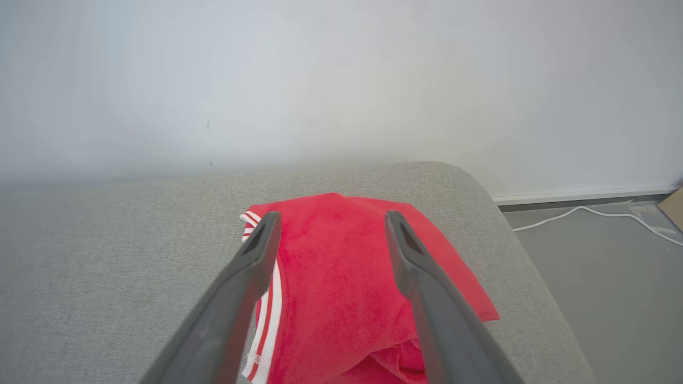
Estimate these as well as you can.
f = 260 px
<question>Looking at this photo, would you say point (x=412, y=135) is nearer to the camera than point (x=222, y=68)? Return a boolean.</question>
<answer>False</answer>
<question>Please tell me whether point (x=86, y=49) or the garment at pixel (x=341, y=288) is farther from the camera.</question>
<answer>Point (x=86, y=49)</answer>
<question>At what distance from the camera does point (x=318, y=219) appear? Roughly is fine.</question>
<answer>Around 266 millimeters</answer>
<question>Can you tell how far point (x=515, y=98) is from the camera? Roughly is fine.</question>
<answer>Around 441 millimeters</answer>
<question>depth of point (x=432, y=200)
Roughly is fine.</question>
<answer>Around 371 millimeters</answer>
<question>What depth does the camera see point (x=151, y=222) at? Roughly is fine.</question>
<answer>Around 332 millimeters</answer>
